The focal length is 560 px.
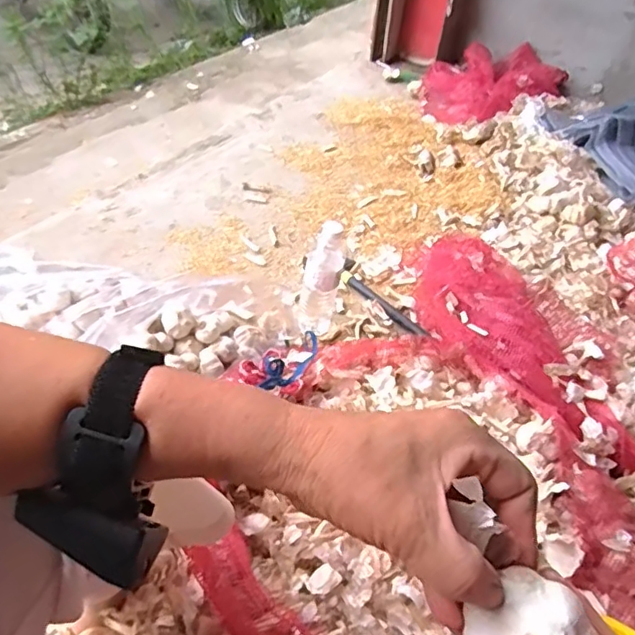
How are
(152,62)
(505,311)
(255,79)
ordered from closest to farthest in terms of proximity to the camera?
(505,311) < (255,79) < (152,62)

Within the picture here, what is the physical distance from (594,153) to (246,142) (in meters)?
0.83

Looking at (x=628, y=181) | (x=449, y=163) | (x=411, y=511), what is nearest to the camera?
(x=411, y=511)

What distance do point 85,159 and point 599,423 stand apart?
1281 millimetres

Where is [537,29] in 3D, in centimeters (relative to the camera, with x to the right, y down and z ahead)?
(64.5, -84.6, 163.5)

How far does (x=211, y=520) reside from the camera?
53.3cm

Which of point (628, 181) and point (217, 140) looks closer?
point (628, 181)

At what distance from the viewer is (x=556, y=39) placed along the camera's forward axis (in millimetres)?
1615

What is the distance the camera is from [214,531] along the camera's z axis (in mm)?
540

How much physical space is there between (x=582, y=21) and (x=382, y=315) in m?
1.15

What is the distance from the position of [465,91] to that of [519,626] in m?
1.53

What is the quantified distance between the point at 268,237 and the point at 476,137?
0.65m

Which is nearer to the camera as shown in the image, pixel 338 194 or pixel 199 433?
pixel 199 433

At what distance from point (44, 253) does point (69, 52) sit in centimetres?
142.6

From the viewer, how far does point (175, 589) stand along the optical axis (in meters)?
0.60

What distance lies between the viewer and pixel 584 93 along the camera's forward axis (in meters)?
1.64

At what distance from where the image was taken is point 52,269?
968 mm

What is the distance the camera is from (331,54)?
6.142 feet

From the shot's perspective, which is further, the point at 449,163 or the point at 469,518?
the point at 449,163

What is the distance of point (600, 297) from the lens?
1.07 m

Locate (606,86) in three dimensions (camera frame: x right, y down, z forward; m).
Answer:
(0.829, -0.662, 1.599)

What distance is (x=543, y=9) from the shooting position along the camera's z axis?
1.61 m

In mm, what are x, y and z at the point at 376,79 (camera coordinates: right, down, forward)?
(181, -726, 1700)
